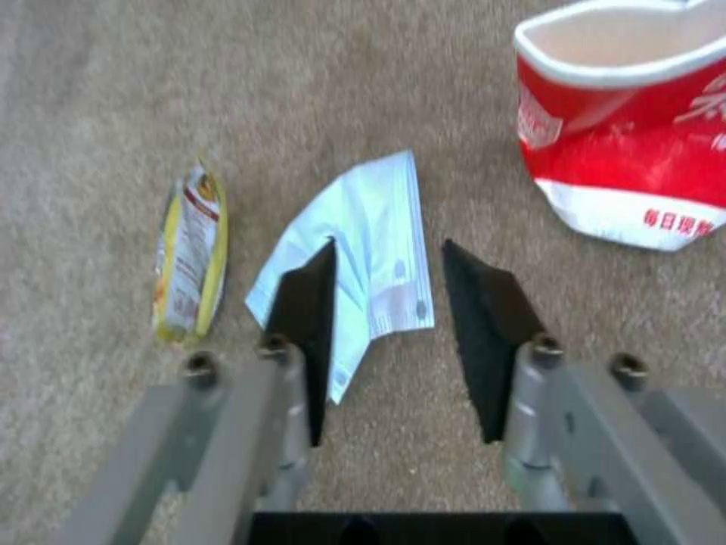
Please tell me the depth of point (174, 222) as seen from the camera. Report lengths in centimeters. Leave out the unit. 22.2
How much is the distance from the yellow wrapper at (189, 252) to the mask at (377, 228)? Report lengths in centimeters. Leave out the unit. 12.0
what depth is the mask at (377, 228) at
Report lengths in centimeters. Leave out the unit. 23.9
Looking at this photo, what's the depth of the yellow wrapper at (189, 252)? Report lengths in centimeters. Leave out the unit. 23.2
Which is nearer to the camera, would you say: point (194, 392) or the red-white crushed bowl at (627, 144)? point (194, 392)
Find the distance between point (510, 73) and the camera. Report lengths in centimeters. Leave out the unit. 26.0
